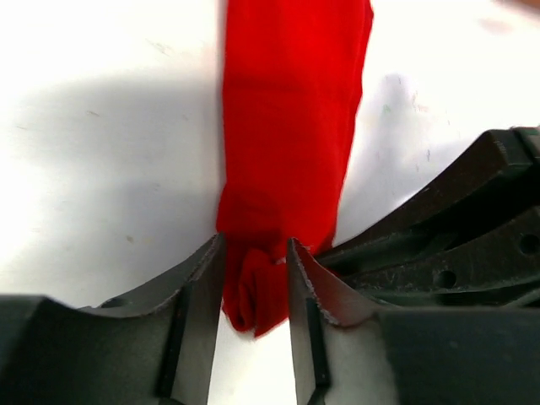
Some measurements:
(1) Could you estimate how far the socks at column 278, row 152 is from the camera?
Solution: 15.8 centimetres
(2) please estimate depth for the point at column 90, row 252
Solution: 13.1 centimetres
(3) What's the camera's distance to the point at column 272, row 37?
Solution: 14.5 centimetres
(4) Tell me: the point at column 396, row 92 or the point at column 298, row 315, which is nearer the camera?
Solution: The point at column 298, row 315
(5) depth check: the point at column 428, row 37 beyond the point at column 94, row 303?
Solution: Yep
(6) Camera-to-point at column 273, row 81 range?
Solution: 14.9 centimetres
